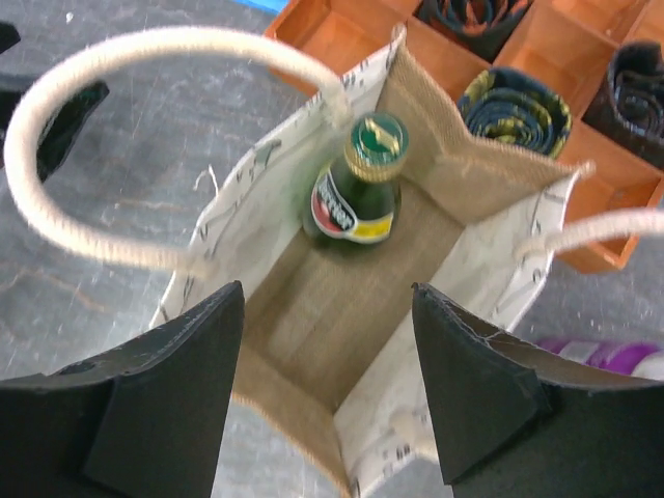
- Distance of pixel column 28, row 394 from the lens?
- Roughly 43 mm from the viewpoint.
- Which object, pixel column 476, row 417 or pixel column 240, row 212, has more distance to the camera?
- Pixel column 240, row 212, I'd say.
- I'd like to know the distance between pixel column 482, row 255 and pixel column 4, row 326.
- Roughly 378 mm.
